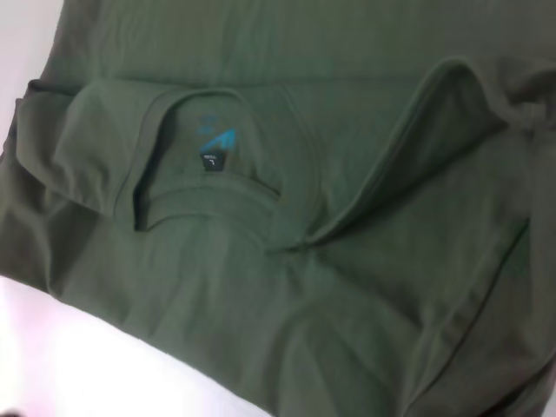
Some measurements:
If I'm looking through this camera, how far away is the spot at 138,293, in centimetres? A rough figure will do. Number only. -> 38
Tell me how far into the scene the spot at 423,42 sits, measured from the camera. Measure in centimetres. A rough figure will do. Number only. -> 27
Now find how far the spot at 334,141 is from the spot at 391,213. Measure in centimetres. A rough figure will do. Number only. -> 5
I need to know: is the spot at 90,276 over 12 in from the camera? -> Yes.
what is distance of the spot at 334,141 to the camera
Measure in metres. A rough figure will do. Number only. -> 0.29
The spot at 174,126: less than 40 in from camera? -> Yes.
